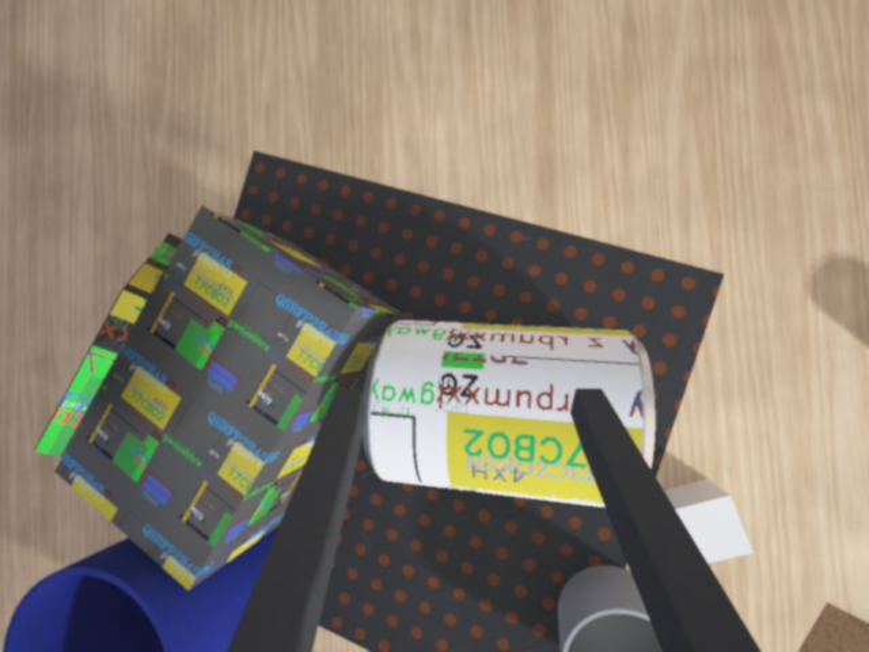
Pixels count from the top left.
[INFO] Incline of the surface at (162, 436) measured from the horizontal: 0°
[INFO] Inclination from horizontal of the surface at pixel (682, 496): 90°
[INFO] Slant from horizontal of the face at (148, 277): 90°
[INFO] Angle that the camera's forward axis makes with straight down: 12°
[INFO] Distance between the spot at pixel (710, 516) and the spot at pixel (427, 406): 13.5 cm
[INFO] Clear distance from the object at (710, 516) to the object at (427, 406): 2.2 cm
